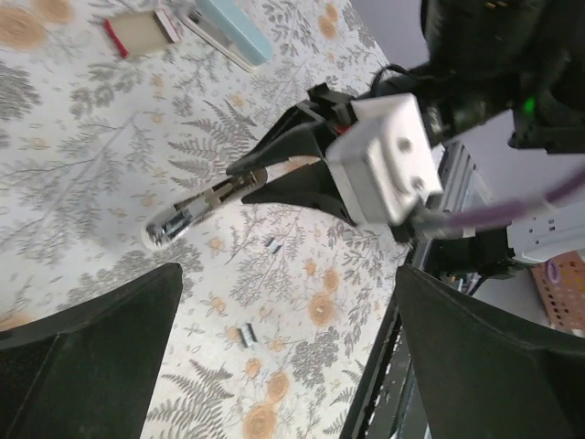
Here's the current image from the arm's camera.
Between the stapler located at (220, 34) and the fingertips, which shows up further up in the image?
the stapler located at (220, 34)
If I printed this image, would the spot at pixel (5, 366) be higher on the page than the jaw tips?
no
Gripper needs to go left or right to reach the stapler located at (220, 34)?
left
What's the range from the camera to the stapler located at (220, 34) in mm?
approx. 429 mm
